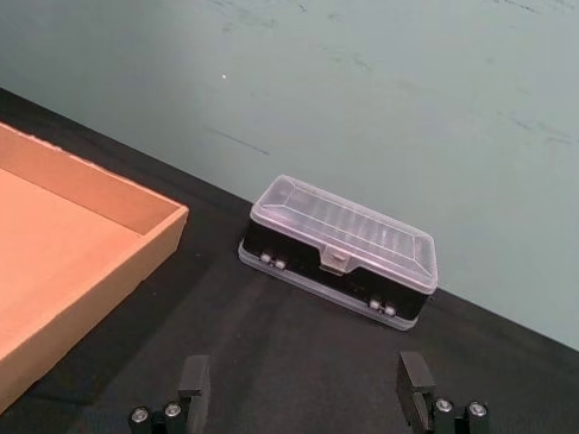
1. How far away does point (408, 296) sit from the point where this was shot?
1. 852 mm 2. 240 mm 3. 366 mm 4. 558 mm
3. 366 mm
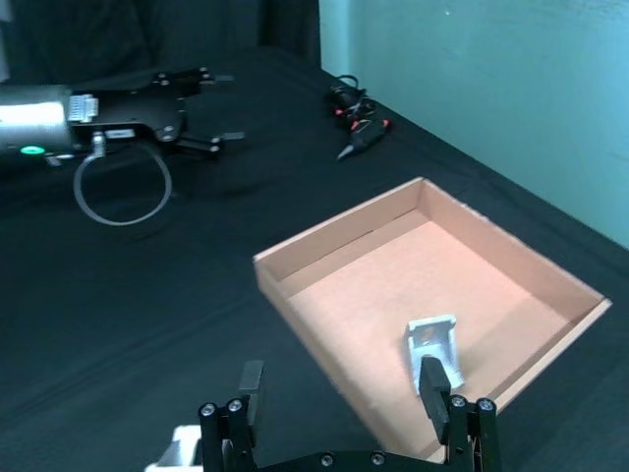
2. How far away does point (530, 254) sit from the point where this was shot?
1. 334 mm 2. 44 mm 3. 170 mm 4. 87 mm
1. 334 mm
